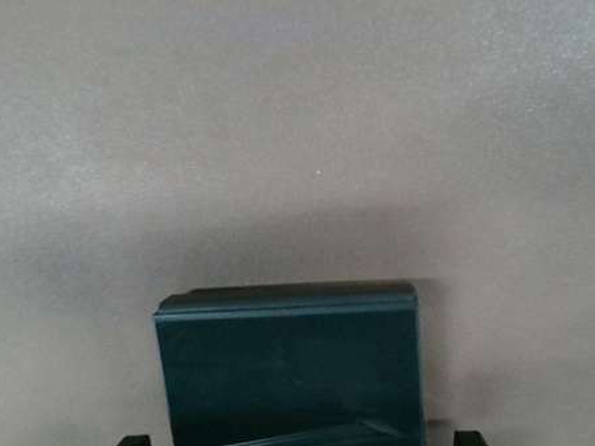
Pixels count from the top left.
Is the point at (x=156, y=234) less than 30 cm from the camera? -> yep
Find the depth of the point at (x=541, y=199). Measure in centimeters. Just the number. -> 13.2
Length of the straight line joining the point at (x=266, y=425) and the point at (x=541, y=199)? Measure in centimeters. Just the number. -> 9.4
